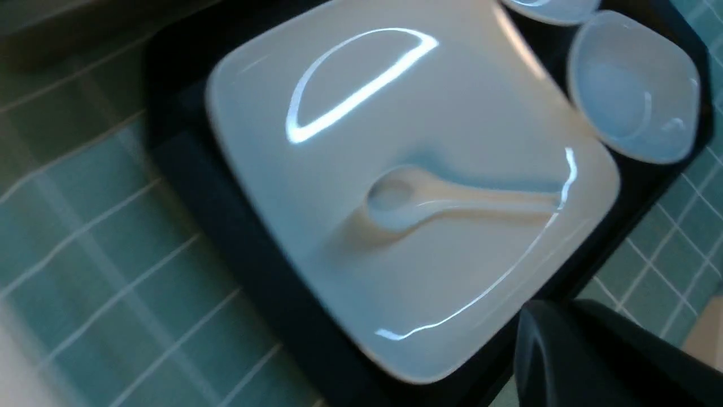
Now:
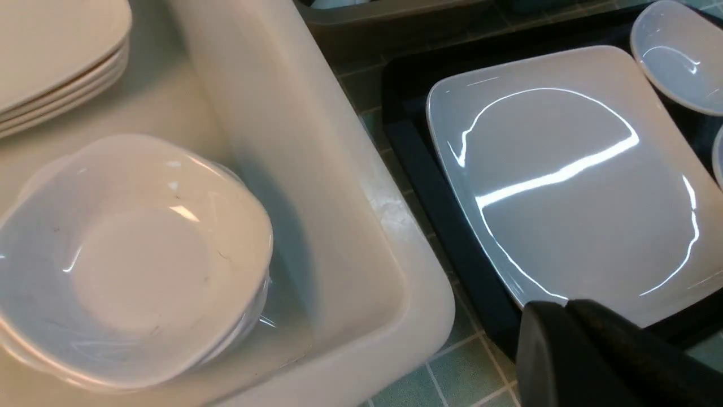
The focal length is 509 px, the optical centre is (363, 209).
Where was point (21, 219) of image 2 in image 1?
out of view
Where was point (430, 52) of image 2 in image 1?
[207, 10]
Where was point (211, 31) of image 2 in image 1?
out of view
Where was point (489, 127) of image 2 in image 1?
[310, 103]
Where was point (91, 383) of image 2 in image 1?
out of view
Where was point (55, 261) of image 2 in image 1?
out of view
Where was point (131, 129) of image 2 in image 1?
out of view
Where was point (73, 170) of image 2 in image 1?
out of view
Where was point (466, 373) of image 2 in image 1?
out of view
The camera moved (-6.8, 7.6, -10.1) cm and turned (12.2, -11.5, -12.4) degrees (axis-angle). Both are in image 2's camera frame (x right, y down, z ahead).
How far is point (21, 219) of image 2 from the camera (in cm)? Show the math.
Same point in image 1: out of view, so can't triangulate
Depth ≈ 24.8 cm
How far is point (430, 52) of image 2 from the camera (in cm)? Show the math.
Same point in image 1: (207, 10)
Lens distortion: small
With the camera's turn undone = (207, 10) rotated by (-12.2, 11.5, 12.4) degrees = (350, 115)
Shift in x = 350 - 430 = -80 px
Pixels from centre = 350 - 363 = -13 px
Depth = (focal length * move right - pixels from centre * move ahead) / shift = (509 * (-6.8) - (-13) * (-10.1)) / (-80) = (-3461.2 - 131.3) / (-80) = -3592.5 / (-80) = 44.9 cm
